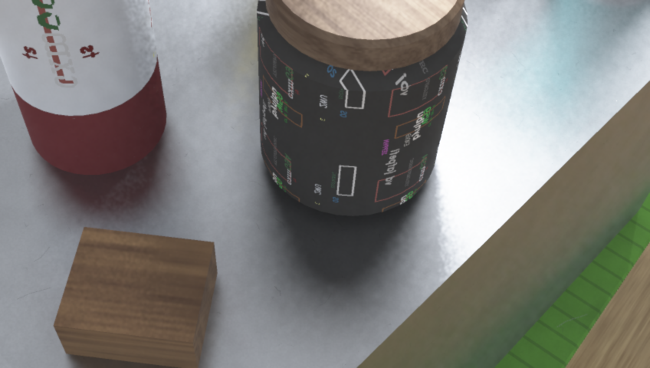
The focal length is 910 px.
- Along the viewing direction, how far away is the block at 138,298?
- 33 centimetres
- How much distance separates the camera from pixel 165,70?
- 42 centimetres
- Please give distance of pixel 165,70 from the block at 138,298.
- 13 centimetres
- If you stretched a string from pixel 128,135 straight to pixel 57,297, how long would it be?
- 7 centimetres
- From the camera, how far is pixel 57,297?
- 36 centimetres
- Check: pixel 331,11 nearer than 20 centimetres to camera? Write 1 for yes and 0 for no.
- 0
